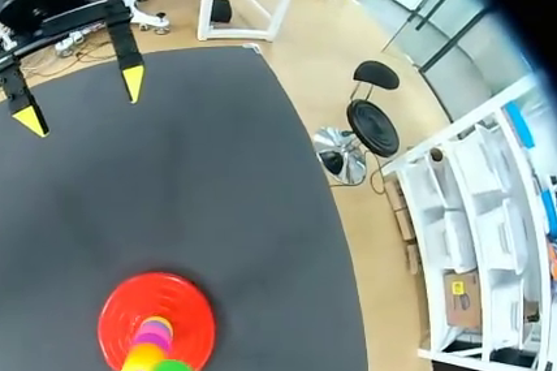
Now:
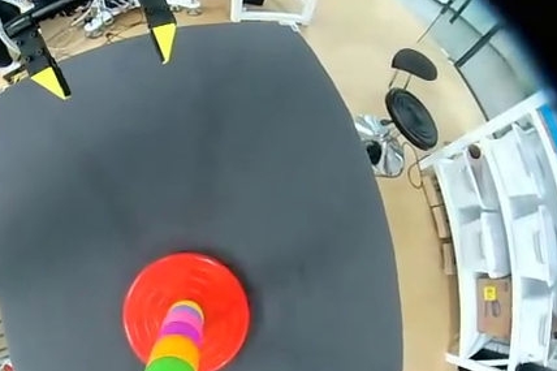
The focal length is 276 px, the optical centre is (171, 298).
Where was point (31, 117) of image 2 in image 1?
[6, 143]
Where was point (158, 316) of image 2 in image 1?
[129, 333]
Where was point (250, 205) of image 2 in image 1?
[212, 225]
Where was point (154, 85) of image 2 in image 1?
[122, 112]
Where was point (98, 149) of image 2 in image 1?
[69, 176]
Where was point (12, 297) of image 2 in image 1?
out of view
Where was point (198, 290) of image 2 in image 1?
[166, 307]
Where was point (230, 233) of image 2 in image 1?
[195, 253]
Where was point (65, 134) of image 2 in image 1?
[38, 161]
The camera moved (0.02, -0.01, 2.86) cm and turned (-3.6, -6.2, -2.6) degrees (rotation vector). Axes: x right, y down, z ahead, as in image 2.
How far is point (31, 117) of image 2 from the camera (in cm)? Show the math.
In image 1: (6, 143)
Lens distortion: too large to triangulate
Depth by eye ≈ 38.8 cm
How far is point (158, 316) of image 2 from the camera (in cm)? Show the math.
In image 1: (129, 333)
Lens distortion: small
Corrected for the turn = (129, 333) rotated by (3.6, 6.2, 2.6) degrees = (158, 314)
Shift in y = 314 - 316 = -2 px, too small to triangulate
Depth by eye ≈ 36.0 cm
